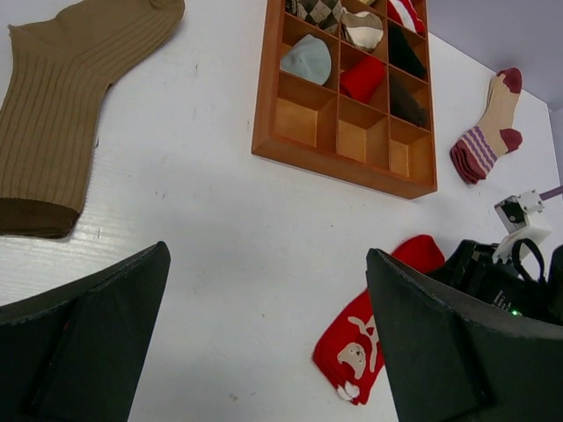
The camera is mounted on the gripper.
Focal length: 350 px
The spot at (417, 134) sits 50.0cm from the camera.
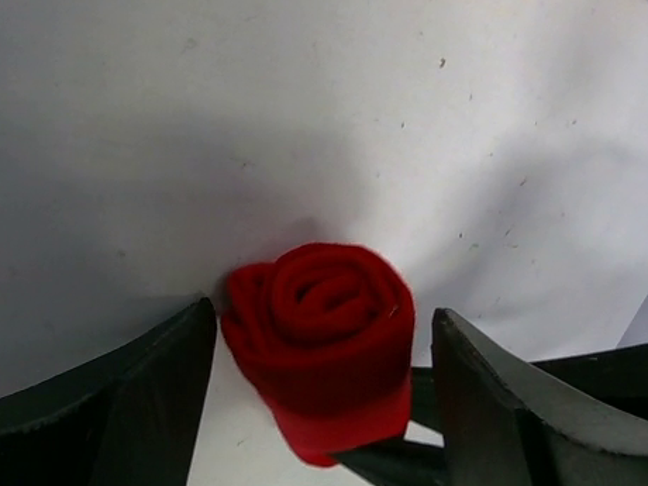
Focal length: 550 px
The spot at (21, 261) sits 11.1cm from the camera.
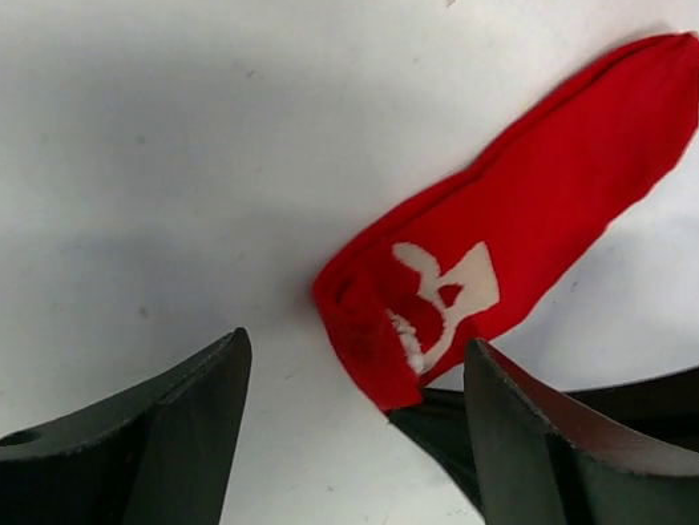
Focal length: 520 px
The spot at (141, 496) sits 8.3cm from the camera.
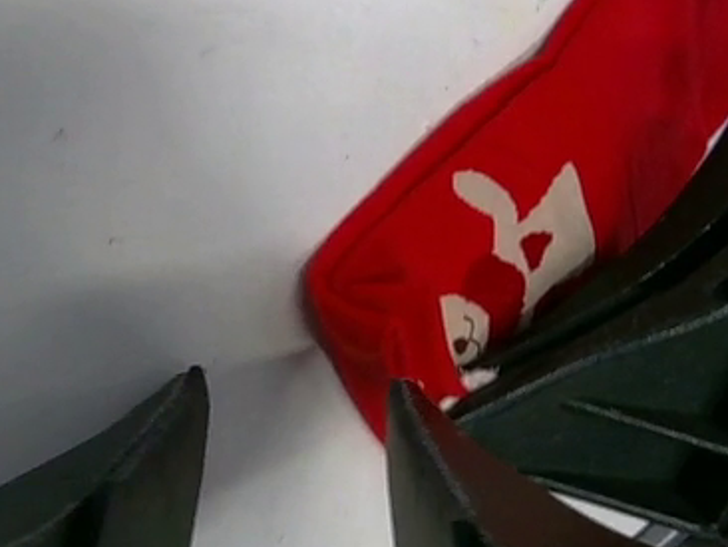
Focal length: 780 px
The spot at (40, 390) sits 12.8cm from the camera.
